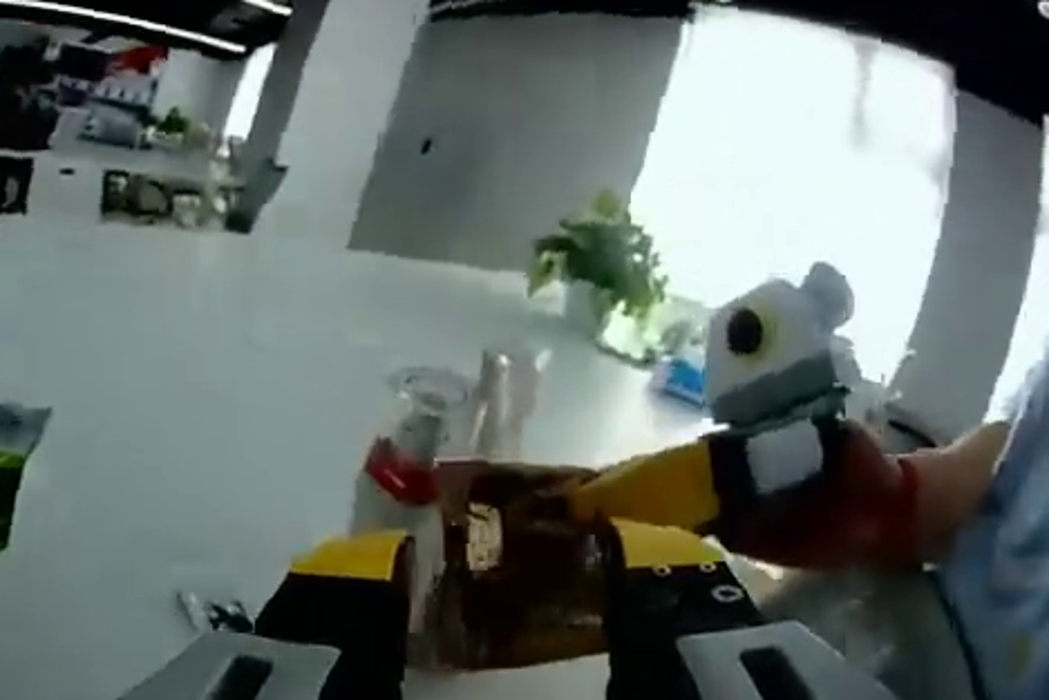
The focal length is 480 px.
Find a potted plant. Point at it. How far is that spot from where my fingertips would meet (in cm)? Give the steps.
Where the fingertips would meet: at (487, 492), depth ≈ 12.4 cm
Potted plant: at (600, 253), depth ≈ 122.6 cm
Forward = object depth - fingertip depth = 122.6 - 12.4 = 110.2 cm
Right of the fingertips ≈ 27.7 cm
Down from the fingertips ≈ -19.8 cm
Straight-line distance = sqrt(forward^2 + right^2 + down^2) = sqrt(110.2^2 + 27.7^2 + (-19.8)^2) = 115.3 cm
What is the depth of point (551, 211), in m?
2.912
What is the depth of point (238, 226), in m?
2.073
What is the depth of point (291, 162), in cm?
262.4
